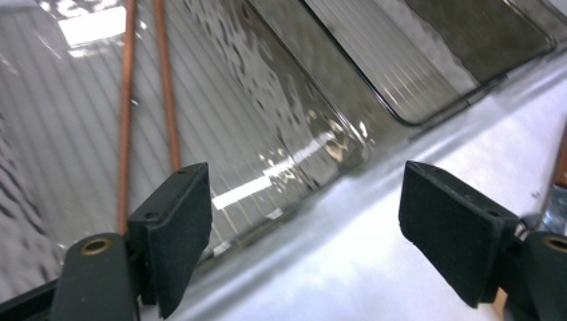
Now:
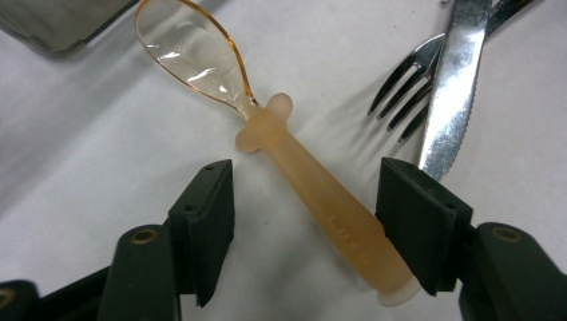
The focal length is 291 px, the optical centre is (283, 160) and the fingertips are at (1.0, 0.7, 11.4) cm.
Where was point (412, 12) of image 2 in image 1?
[532, 195]
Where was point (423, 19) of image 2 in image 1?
[536, 200]
